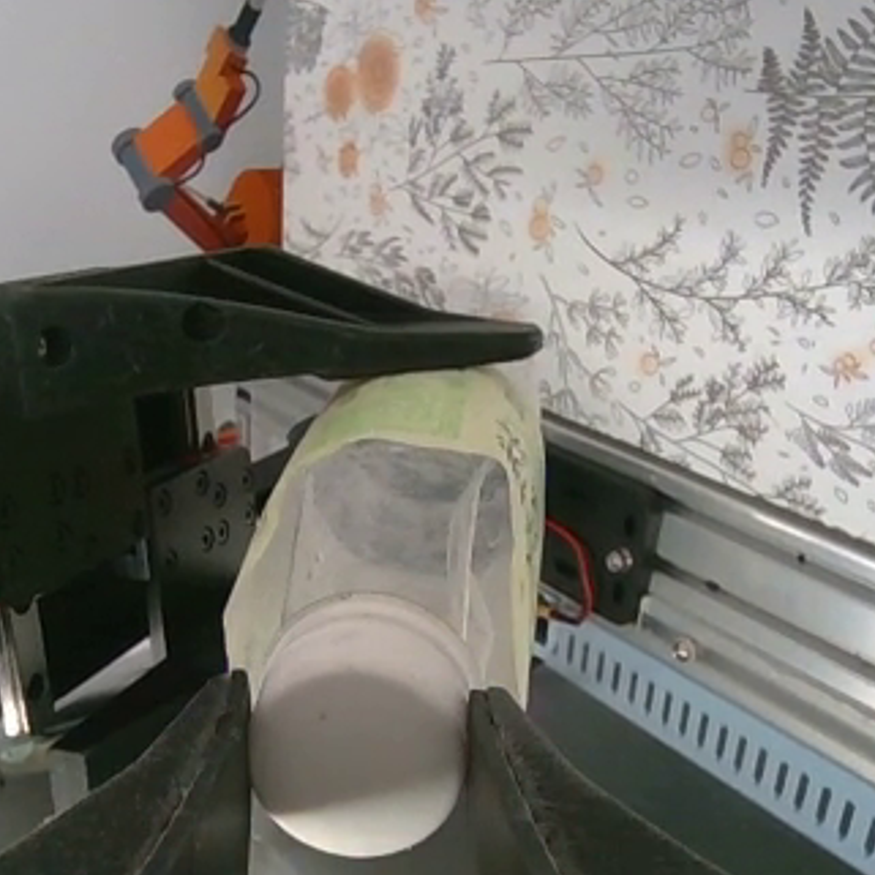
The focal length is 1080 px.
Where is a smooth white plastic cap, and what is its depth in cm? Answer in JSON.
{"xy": [361, 704], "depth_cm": 13.6}
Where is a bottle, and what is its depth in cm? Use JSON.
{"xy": [391, 568], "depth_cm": 16.3}
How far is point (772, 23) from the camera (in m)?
0.396
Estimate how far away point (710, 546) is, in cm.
47.2
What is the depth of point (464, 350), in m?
0.234
